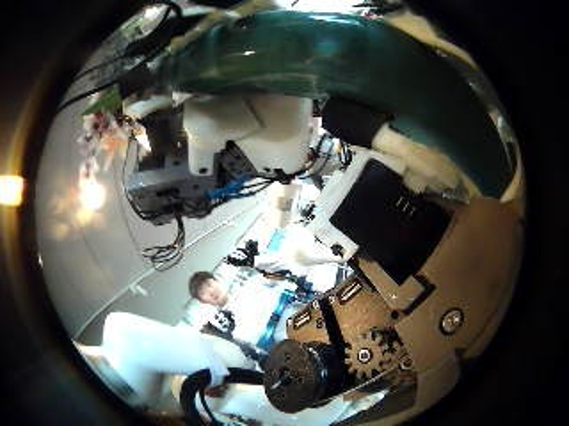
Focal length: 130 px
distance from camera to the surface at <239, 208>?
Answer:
293.5 centimetres.
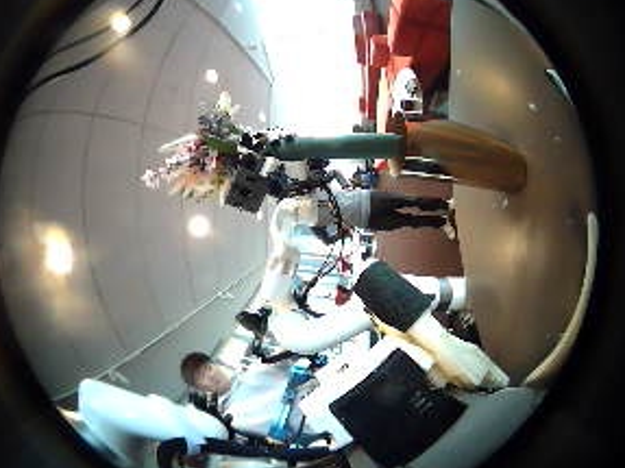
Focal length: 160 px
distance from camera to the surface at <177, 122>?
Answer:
124.8 centimetres.
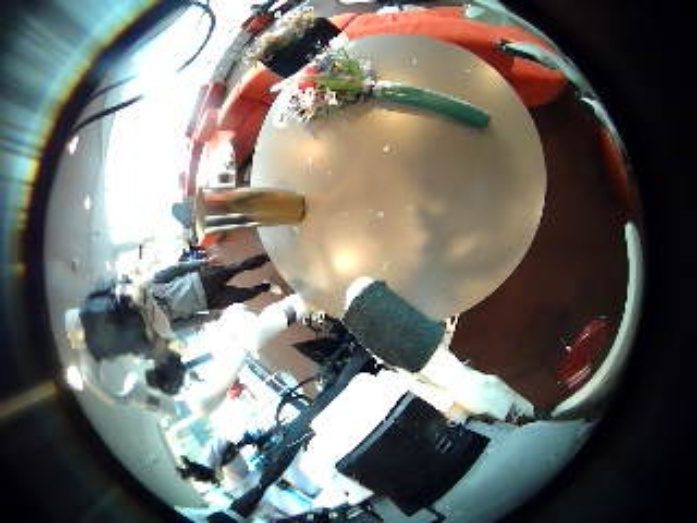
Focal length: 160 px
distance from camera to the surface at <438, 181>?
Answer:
27.3 centimetres.
